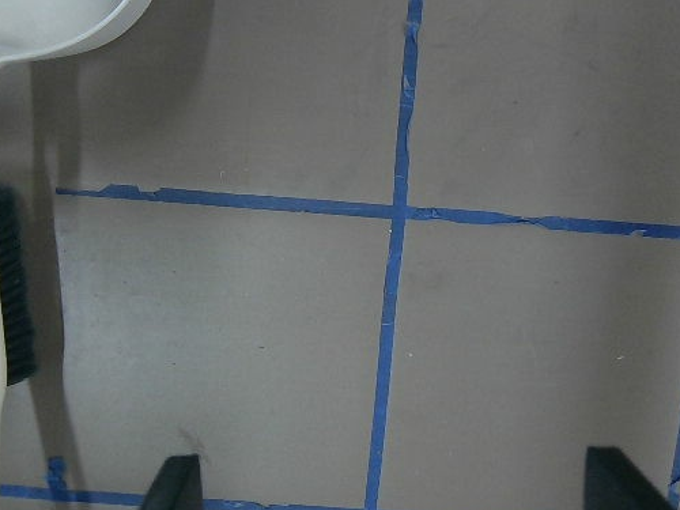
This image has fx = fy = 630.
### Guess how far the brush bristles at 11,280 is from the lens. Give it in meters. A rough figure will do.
0.45

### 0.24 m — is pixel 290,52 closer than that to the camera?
no

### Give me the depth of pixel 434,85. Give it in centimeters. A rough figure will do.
45

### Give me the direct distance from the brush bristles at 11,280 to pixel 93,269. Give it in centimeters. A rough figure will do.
6

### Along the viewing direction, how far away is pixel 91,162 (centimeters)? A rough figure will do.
45

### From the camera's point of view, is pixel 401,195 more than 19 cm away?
yes

